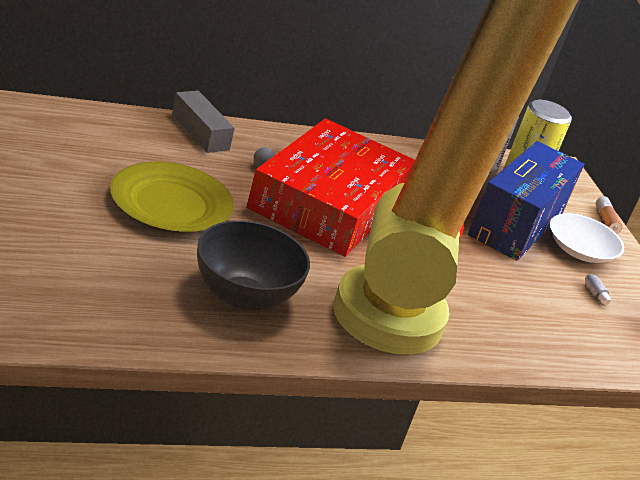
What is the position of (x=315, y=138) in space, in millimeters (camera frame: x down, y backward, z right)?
(-138, -1439, -6)

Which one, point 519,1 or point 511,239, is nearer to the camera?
point 519,1

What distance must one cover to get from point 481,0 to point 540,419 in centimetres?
120.2

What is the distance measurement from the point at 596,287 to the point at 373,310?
357 millimetres

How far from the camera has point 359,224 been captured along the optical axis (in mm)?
1319

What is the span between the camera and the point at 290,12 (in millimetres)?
1686

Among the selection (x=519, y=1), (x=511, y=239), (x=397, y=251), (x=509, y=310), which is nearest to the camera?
(x=519, y=1)

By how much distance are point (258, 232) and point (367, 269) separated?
16.3 centimetres

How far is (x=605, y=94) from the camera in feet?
9.163

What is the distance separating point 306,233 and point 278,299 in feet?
0.643

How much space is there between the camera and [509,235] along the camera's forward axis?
1412 mm

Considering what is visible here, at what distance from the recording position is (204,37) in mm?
1682

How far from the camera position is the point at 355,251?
53.01 inches

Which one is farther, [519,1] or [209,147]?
[209,147]

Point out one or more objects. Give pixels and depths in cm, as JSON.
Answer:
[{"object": "ball", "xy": [262, 156], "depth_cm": 143.5}, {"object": "plug", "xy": [597, 289], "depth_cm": 138.2}]

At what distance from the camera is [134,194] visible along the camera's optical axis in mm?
1320

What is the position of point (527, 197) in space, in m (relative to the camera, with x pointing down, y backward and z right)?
(-0.056, -1.389, 0.272)

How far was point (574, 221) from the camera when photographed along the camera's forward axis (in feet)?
4.970
